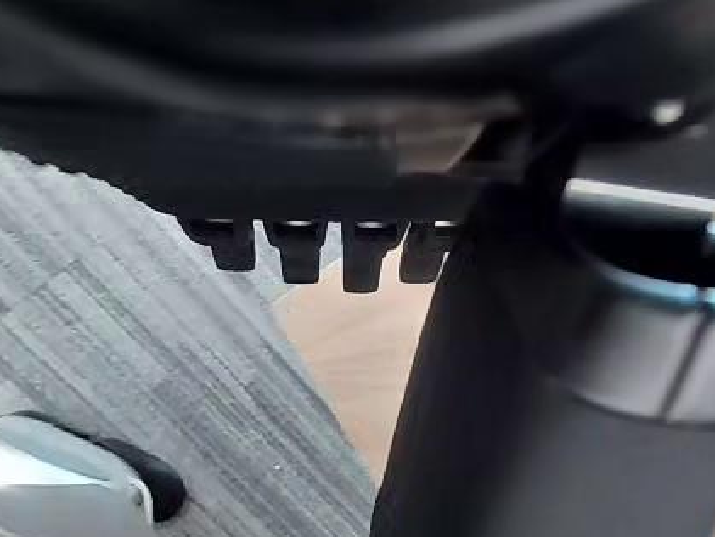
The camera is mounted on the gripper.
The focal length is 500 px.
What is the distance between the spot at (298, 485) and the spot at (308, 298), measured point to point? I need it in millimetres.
250
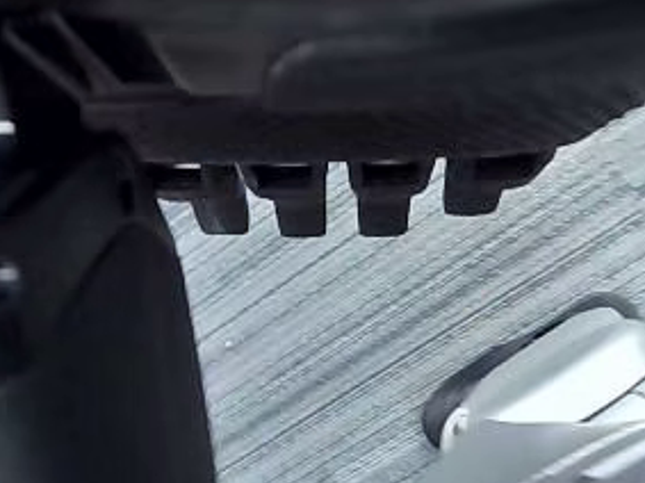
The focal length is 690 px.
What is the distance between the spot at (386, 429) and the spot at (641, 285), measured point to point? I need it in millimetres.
233
